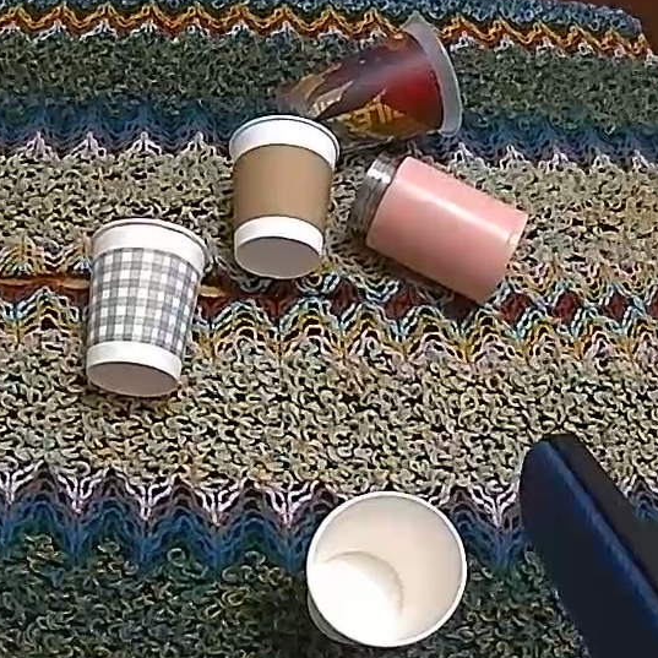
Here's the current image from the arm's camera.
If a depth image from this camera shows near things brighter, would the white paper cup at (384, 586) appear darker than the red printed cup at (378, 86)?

no

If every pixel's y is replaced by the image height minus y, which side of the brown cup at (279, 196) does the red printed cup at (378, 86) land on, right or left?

right

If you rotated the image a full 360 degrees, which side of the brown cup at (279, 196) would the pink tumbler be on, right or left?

right

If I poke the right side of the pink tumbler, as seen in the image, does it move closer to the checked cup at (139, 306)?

yes

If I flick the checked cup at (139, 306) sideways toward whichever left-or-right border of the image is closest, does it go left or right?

left

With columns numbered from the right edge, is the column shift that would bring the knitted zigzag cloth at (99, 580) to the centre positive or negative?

negative

